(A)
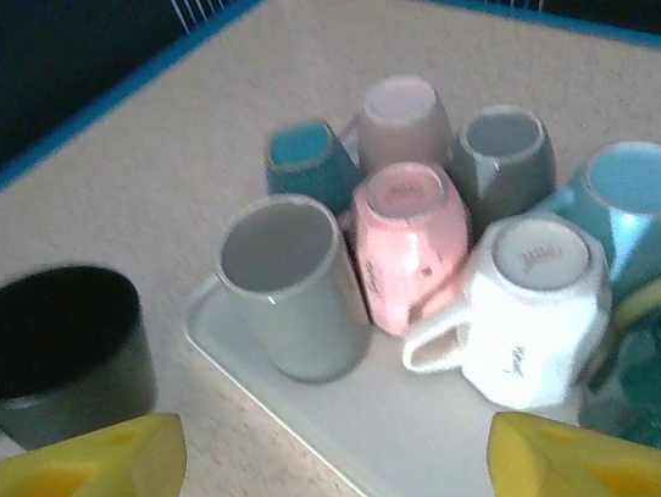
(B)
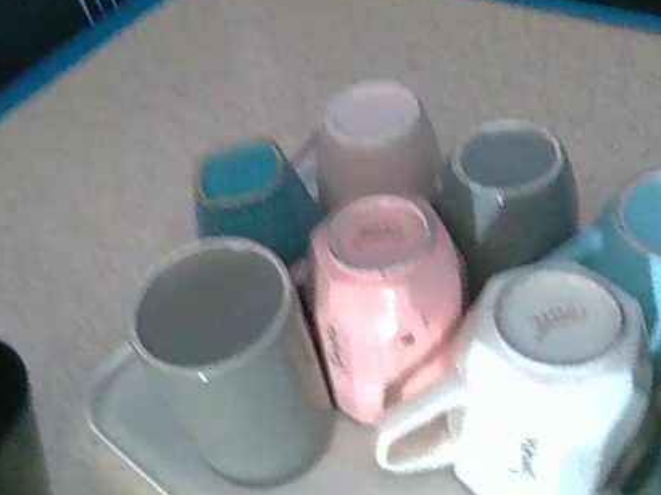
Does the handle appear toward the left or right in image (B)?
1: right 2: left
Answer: 1
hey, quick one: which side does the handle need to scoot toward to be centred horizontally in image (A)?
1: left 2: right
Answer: 1
